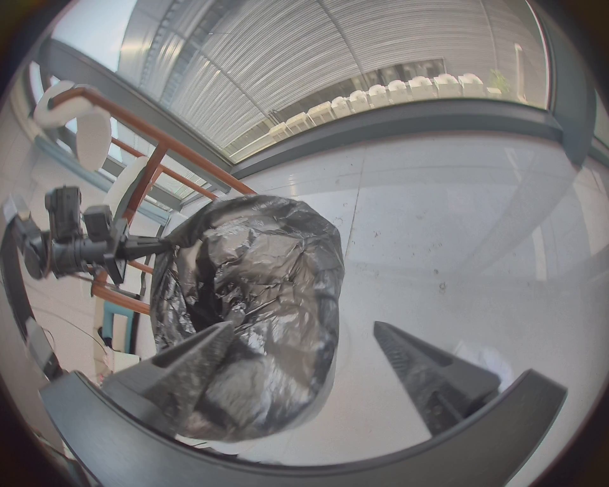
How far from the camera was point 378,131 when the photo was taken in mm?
398

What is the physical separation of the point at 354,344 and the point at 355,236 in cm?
22.2

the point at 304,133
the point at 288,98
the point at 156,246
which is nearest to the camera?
the point at 156,246

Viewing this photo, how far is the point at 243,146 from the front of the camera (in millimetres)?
740

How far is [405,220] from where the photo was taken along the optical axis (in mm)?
304

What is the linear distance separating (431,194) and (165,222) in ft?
10.363

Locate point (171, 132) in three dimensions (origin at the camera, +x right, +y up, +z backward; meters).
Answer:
(-0.663, 0.559, -0.583)

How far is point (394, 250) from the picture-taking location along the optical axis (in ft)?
0.977

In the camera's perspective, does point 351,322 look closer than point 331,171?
Yes

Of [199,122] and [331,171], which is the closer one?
[331,171]

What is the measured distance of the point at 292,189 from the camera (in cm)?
55.5

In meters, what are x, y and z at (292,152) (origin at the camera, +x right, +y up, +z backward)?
(-0.043, 0.355, -0.593)

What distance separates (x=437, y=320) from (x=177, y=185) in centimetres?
213.1

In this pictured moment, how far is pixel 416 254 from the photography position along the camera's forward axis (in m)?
0.270

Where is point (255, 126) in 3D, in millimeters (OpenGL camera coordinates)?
(-207, 506, -601)

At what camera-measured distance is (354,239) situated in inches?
14.07

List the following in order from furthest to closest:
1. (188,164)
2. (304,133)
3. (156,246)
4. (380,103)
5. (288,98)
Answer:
(188,164) → (304,133) → (288,98) → (380,103) → (156,246)

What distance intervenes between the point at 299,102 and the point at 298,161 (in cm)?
22.1

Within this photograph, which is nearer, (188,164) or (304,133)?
(304,133)

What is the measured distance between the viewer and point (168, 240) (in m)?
0.207

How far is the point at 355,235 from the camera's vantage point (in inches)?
14.14

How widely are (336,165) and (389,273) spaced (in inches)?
14.11

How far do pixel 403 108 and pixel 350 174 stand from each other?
0.858 ft
